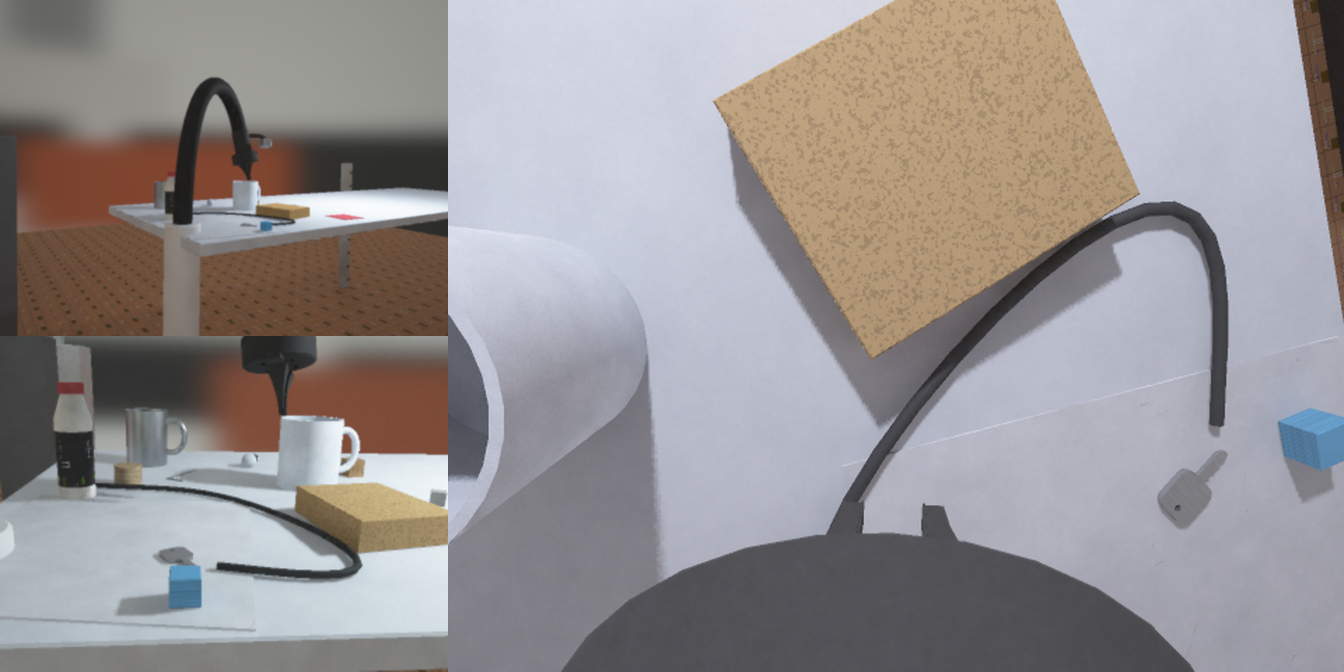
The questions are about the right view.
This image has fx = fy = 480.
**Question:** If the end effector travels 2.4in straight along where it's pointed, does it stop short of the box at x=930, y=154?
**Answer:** yes

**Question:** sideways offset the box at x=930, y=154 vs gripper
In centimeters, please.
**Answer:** right 1.2cm

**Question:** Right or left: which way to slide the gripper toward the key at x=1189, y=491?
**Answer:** right

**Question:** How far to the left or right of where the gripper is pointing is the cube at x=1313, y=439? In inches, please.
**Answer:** right 8.5in

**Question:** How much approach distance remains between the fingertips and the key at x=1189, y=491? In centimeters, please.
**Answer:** 12.8cm

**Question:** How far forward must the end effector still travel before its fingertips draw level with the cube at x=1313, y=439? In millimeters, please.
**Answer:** 128mm

